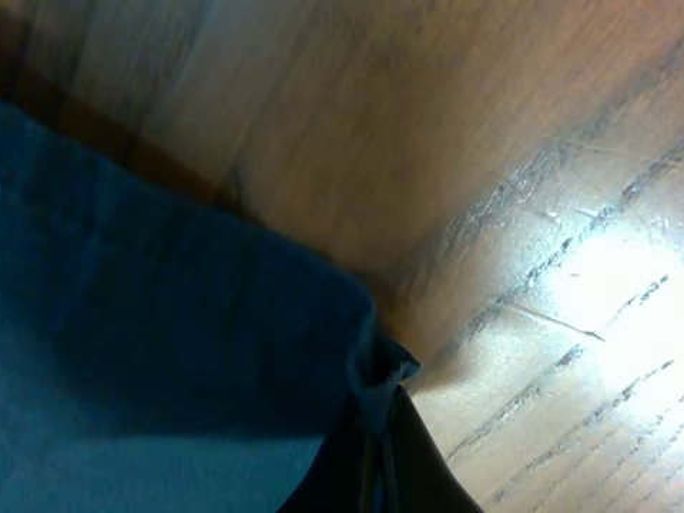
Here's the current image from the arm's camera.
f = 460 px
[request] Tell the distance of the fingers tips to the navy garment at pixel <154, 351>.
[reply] The navy garment at pixel <154, 351> is 4.9 centimetres away.
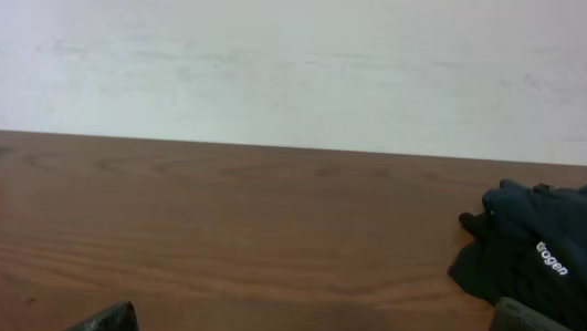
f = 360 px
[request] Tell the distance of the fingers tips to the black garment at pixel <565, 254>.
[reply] The black garment at pixel <565, 254> is 31.9 centimetres away.
